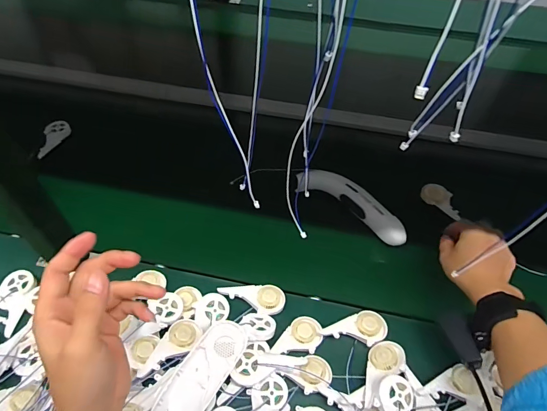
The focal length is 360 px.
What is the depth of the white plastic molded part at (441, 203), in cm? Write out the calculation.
Edges: (419, 193), (460, 218)
Real size ≈ 8.4 cm
Size in pixels = √((460 - 419)² + (218 - 193)²) = 48 px
Distance = focal length × real size / size in pixels = 360 × 8.4 / 48 = 63.0 cm
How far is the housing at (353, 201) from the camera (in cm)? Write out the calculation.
Edges: (298, 173), (406, 237)
Real size ≈ 21.1 cm
Size in pixels = √((406 - 298)² + (237 - 173)²) = 126 px
Distance = focal length × real size / size in pixels = 360 × 21.1 / 126 = 60.3 cm
